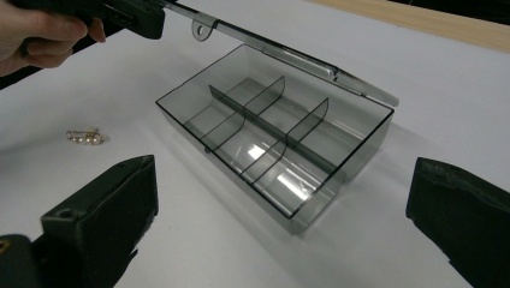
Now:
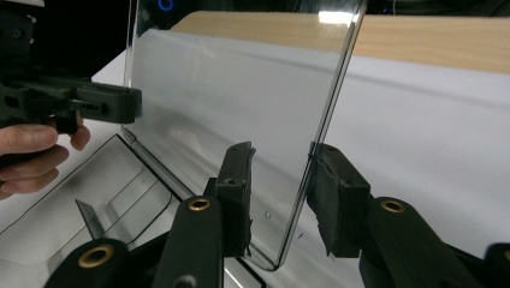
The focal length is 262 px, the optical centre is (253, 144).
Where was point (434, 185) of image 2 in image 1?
[464, 103]
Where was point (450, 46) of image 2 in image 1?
[475, 36]
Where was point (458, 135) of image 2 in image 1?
[480, 81]
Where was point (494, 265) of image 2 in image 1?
on the gripper
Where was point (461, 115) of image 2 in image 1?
[483, 71]
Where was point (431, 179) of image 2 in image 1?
[462, 100]
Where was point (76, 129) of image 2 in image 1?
moved
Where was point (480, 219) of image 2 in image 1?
[488, 119]
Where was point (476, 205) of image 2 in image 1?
[487, 113]
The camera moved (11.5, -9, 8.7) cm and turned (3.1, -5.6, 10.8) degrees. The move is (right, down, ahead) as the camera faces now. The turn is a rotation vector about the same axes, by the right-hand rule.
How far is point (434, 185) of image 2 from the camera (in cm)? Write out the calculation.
Match in image 1: (464, 103)
Lens distortion: small
With the camera's turn undone = (464, 103) rotated by (-3.1, 5.6, -10.8) degrees = (496, 70)
Shift in y = 70 - 185 = -115 px
Pixels from centre = 70 - 144 = -74 px
Depth = (focal length · move down - pixels from centre · move ahead) / shift = (262 · (-9) - (-74) · 8.7) / (-115) = (-2358 - (-643.8)) / (-115) = -1714.2 / (-115) = 14.9 cm
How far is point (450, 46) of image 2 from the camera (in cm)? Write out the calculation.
Match in image 1: (475, 36)
Lens distortion: small
With the camera's turn undone = (475, 36) rotated by (-3.1, 5.6, -10.8) degrees = (491, -1)
Shift in y = -1 - 46 = -47 px
Pixels from centre = -1 - 144 = -145 px
Depth = (focal length · move down - pixels from centre · move ahead) / shift = (262 · (-9) - (-145) · 8.7) / (-47) = (-2358 - (-1261.5)) / (-47) = -1096.5 / (-47) = 23.3 cm
